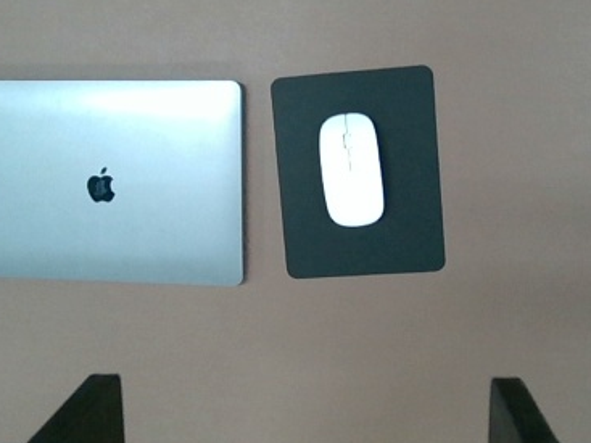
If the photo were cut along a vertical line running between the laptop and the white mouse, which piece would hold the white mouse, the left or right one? right
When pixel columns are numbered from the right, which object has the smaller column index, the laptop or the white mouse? the white mouse
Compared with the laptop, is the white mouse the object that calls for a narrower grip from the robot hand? yes
